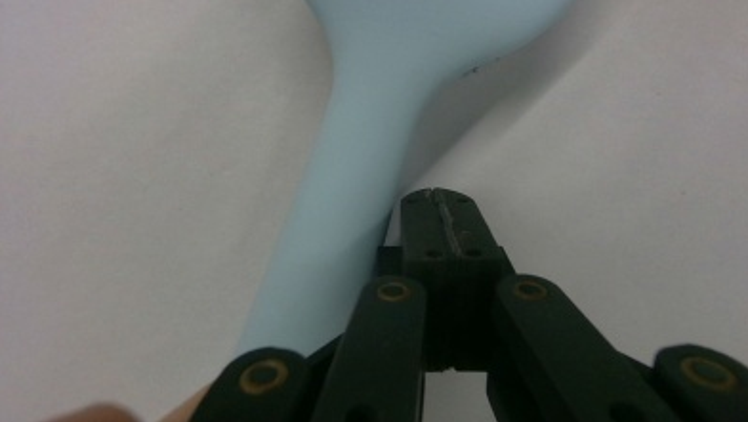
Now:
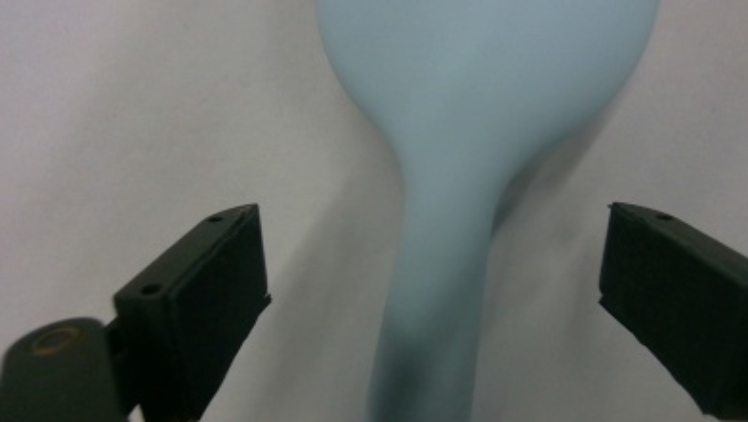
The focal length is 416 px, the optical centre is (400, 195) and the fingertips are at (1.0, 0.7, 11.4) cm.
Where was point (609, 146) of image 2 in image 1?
[556, 106]
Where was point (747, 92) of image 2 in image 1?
[692, 83]
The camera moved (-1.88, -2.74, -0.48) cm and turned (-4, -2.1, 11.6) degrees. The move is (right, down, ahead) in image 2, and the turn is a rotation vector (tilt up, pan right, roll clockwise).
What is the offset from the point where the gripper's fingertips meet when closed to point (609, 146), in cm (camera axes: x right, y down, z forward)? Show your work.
Same point in image 1: (556, 106)
Lens distortion: small
With the camera's turn undone = (556, 106) rotated by (4, 2.1, -11.6) degrees = (552, 41)
Parallax in y = 41 - 146 = -105 px
Pixels from centre = 41 - 195 = -154 px
Depth = (focal length * move down - pixels from centre * move ahead) / parallax = (416 * (-2.74) - (-154) * (-0.48)) / (-105) = (-1139.84 - 73.92) / (-105) = -1213.76 / (-105) = 11.6 cm
Right of the camera = (x - centre x) * depth / focal length = (609 - 400) * 11.6 / 416 = 5.8 cm
Down from the camera = (y - centre y) * depth / focal length = (146 - 195) * 11.6 / 416 = -1.4 cm
From the fingertips = (right, down, depth) - fingertips = (5.8, -1.4, 11.6) - (1.0, 0.7, 11.4) = (4.8, -2.1, 0.2) cm
Would closing now pinch that exact spot? no
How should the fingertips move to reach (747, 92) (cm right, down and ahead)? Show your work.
Same point in image 1: (692, 83)
Lens distortion: small
With the camera's turn undone = (692, 83) rotated by (4, 2.1, -11.6) degrees = (690, -14)
Parallax in y = -14 - 92 = -106 px
Pixels from centre = -14 - 195 = -209 px
Depth = (focal length * move down - pixels from centre * move ahead) / parallax = (416 * (-2.74) - (-209) * (-0.48)) / (-106) = (-1139.84 - 100.32) / (-106) = -1240.16 / (-106) = 11.7 cm
Right of the camera = (x - centre x) * depth / focal length = (747 - 400) * 11.7 / 416 = 9.8 cm
Down from the camera = (y - centre y) * depth / focal length = (92 - 195) * 11.7 / 416 = -2.9 cm
From the fingertips = (right, down, depth) - fingertips = (9.8, -2.9, 11.7) - (1.0, 0.7, 11.4) = (8.8, -3.6, 0.3) cm
Would closing now pinch that exact spot? no
